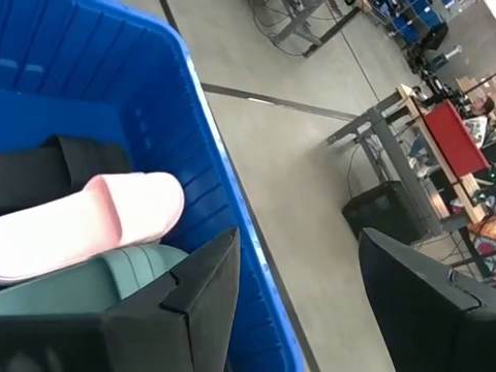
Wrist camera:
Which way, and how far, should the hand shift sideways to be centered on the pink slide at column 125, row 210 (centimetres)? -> Left 19.5 cm
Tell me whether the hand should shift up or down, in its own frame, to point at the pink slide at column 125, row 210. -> Down
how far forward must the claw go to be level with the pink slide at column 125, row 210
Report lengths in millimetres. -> 278 mm
